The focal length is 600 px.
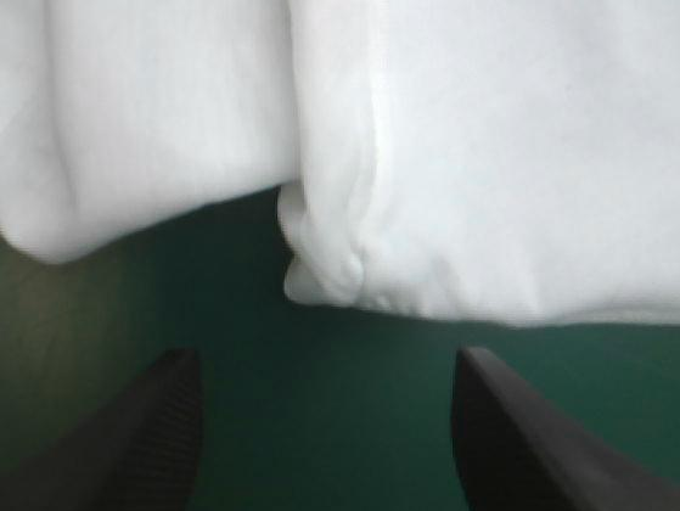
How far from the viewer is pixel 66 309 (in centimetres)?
15.9

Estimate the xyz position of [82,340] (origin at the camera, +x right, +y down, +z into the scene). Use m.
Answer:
(-0.069, 0.023, 0.161)

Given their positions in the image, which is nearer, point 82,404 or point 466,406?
point 466,406

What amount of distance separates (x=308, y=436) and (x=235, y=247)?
58 mm

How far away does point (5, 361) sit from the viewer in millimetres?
159

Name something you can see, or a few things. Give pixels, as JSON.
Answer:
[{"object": "T-shirt", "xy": [526, 153]}]

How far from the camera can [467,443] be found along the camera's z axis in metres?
0.111

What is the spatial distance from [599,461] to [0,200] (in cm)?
13.9

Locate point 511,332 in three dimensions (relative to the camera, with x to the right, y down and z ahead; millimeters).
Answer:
(49, 22, 176)

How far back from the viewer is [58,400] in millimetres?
163

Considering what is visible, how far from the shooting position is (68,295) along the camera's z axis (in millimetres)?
158

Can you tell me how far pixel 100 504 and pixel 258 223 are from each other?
0.321 feet

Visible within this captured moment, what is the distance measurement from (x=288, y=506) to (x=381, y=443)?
0.032m

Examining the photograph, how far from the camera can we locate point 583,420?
0.182 meters

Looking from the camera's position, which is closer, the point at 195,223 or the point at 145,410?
the point at 145,410

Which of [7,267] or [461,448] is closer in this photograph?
[461,448]

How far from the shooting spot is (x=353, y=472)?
176mm

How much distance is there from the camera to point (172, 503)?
10.2 cm
